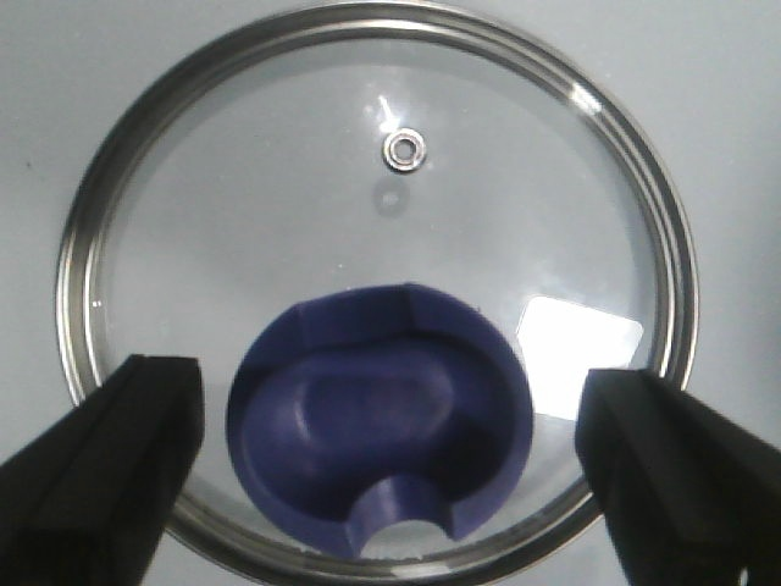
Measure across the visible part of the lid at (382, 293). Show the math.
Actual size ≈ 17.7 cm
Endpoints: (57, 293), (694, 293)
Apparent size = 694 − 57 = 637 px
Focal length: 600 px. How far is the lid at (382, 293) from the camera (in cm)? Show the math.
Depth = focal length × actual size / apparent size = 600 × 17.7 / 637 = 16.7 cm
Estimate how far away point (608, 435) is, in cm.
9.2
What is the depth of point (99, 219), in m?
0.163
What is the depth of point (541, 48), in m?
0.153
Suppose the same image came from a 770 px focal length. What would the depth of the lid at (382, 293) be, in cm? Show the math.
Depth = focal length × actual size / apparent size = 770 × 17.7 / 637 = 21.4 cm
